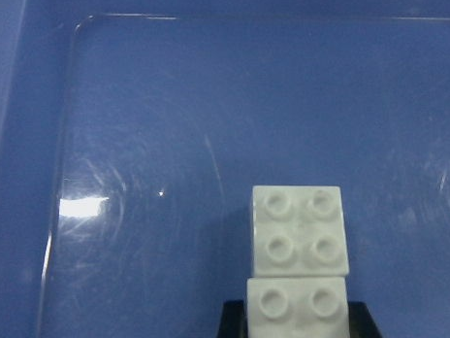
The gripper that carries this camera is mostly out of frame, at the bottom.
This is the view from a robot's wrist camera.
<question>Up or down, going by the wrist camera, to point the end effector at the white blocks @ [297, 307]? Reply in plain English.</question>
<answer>Head up to aim at the white blocks @ [297, 307].</answer>
